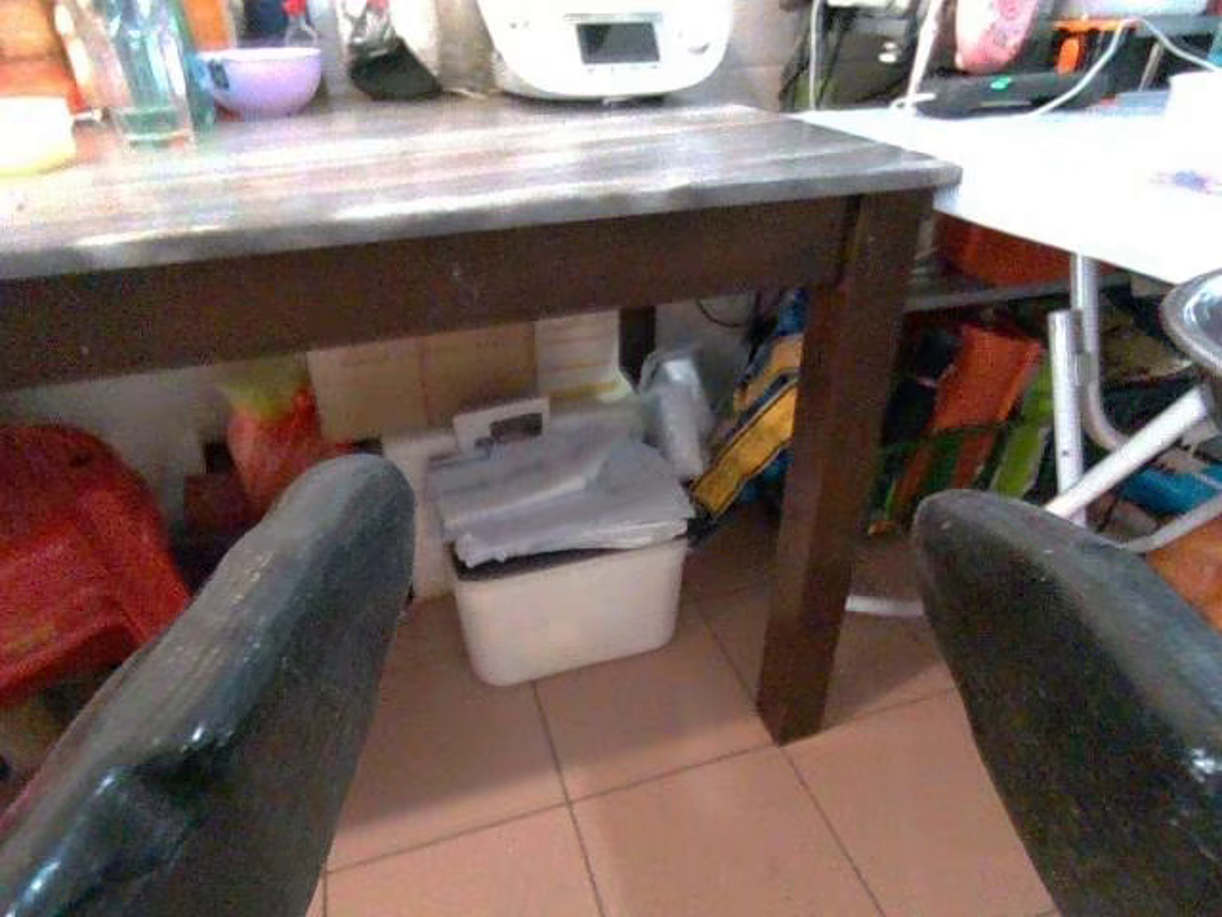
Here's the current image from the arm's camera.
the table leg at pixel x=854, y=316 depth from viewpoint	66 cm
required jaw opening for the table leg at pixel x=854, y=316	8 cm
depth reading for the red plastic stool	66 cm
